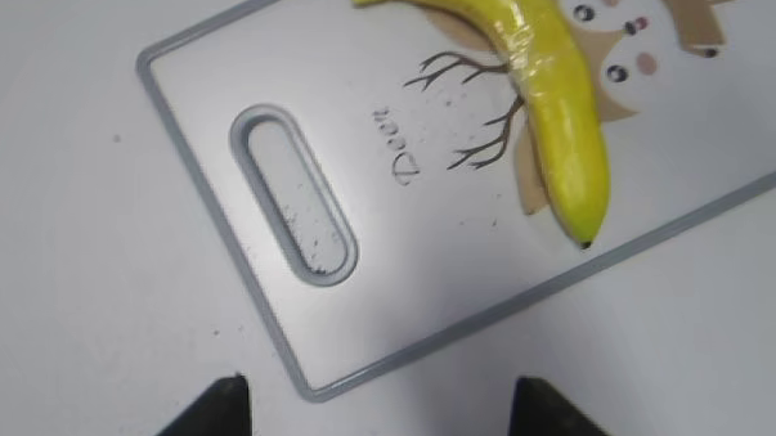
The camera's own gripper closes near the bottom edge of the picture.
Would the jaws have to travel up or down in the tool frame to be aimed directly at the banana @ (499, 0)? Up
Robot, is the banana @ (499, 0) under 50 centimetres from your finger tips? Yes
